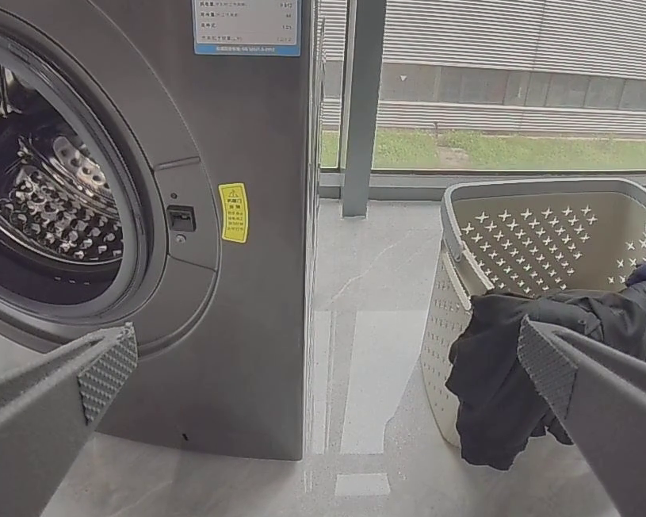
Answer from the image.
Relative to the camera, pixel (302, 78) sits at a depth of 23.4 centimetres.
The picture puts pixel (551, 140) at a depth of 113.9 centimetres.
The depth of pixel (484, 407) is 46.1 centimetres.
